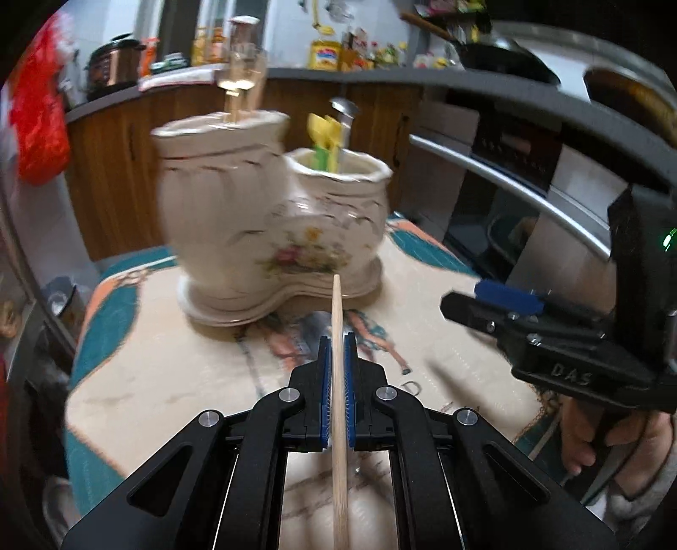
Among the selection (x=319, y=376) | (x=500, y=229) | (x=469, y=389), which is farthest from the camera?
(x=500, y=229)

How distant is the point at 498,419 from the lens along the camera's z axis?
0.487 ft

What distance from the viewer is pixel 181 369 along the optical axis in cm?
15.9

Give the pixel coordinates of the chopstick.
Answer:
(337, 313)

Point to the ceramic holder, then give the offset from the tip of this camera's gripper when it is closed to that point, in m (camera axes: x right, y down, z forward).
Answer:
(270, 220), offset (-0.040, -0.070, 0.017)

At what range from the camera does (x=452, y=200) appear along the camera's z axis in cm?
52.1

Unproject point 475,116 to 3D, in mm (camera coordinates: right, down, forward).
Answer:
(272, -326, 393)

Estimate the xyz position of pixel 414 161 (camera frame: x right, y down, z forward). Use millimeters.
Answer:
(194, -302, 601)

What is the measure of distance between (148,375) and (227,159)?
0.161m

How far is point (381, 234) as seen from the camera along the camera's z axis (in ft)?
0.644

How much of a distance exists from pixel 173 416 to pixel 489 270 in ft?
2.009

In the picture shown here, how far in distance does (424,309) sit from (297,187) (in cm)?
15.8

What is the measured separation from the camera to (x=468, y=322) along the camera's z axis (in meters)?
0.130

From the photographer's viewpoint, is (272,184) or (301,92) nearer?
(272,184)

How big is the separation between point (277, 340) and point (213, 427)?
0.135 m

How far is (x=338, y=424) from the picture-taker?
0.268 feet

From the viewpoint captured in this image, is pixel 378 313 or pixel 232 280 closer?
pixel 232 280

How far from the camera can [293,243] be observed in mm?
171

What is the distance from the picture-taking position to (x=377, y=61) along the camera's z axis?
0.929m
